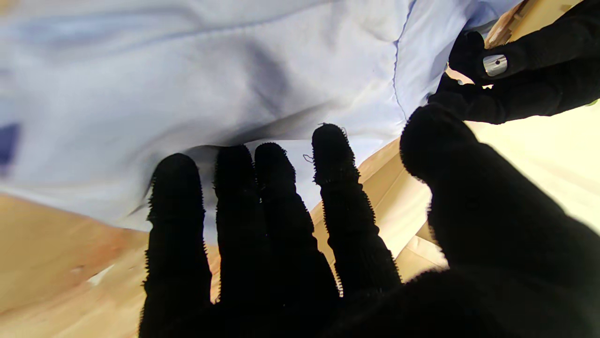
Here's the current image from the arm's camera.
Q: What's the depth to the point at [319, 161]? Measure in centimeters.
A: about 11.7 centimeters
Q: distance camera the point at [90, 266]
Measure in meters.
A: about 0.134 meters
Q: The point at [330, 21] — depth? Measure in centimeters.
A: about 12.6 centimeters
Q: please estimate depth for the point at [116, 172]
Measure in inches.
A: about 3.9 inches
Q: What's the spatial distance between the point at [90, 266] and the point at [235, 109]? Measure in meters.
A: about 0.114 meters
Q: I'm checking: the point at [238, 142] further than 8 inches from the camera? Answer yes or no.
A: no
